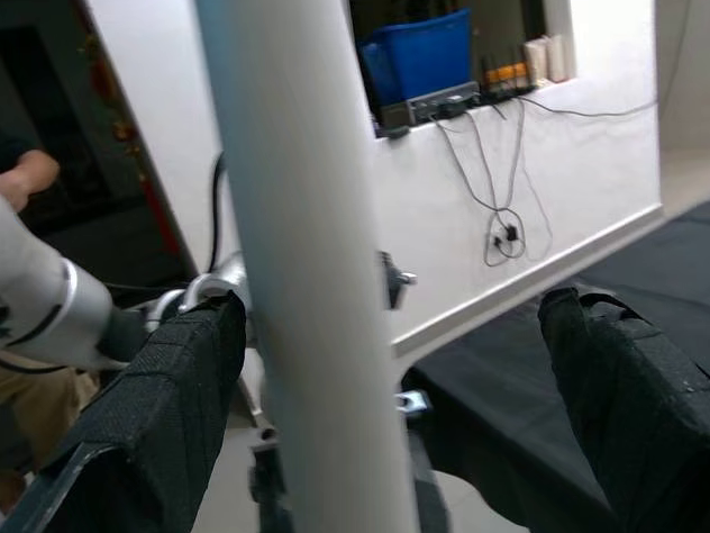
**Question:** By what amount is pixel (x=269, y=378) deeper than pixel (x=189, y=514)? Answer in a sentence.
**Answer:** Pixel (x=269, y=378) sits 3.3 cm further back.

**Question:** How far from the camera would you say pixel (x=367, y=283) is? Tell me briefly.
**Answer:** 10.0 cm or so.

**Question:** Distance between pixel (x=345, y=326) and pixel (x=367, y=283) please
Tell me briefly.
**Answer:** Estimated: 1.0 cm.

